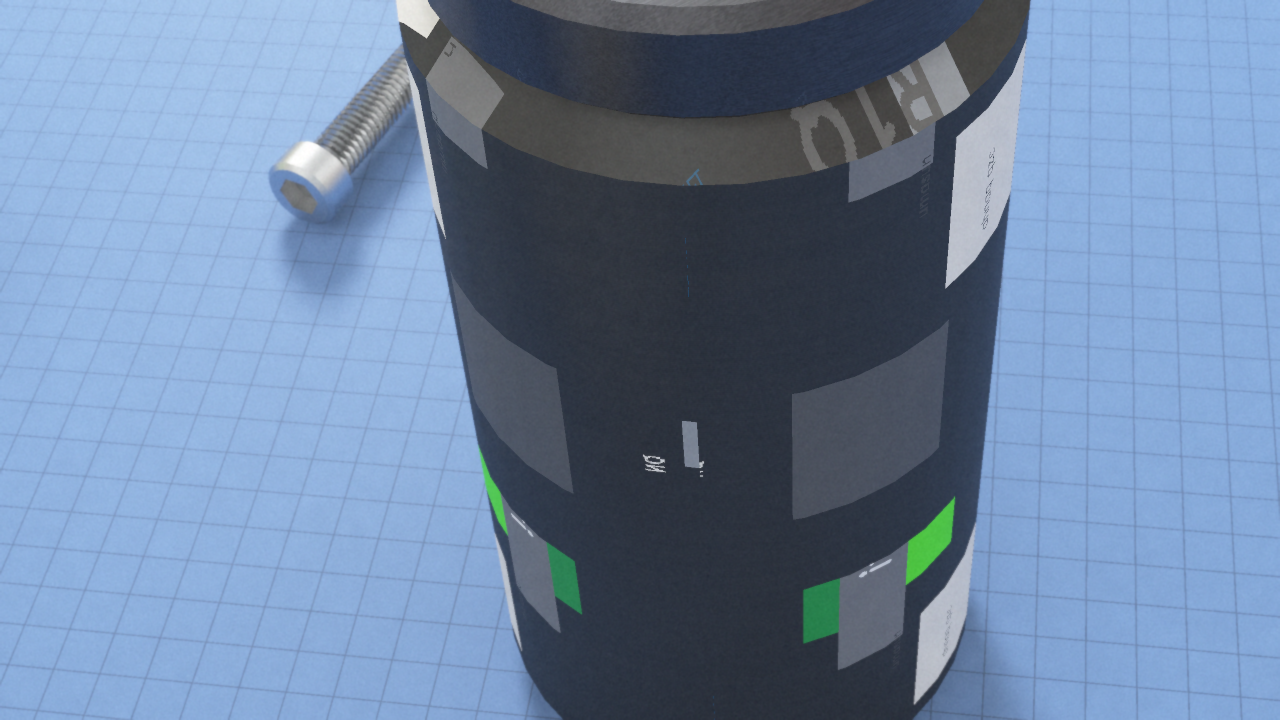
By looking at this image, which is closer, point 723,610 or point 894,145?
point 894,145

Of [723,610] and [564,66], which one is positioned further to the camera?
[723,610]

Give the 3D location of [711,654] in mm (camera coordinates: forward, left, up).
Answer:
(285, -10, -41)

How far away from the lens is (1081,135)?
1.349 feet

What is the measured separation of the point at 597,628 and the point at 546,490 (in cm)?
2.8

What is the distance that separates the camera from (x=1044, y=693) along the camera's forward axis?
1.071 feet

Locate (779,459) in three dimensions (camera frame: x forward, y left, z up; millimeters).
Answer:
(253, -17, -12)

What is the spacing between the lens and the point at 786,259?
0.227m

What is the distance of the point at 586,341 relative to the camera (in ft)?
0.794

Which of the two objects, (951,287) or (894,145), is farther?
(951,287)

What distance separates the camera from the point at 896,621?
292 mm

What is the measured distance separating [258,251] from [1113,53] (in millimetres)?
180

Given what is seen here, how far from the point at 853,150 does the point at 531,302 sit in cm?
4.6

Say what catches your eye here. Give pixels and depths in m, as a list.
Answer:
- bolt [341, 146]: 0.405 m

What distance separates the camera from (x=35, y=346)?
39.0 centimetres

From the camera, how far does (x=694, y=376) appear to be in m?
0.241

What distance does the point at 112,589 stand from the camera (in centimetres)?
35.1

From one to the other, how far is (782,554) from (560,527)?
0.031 m
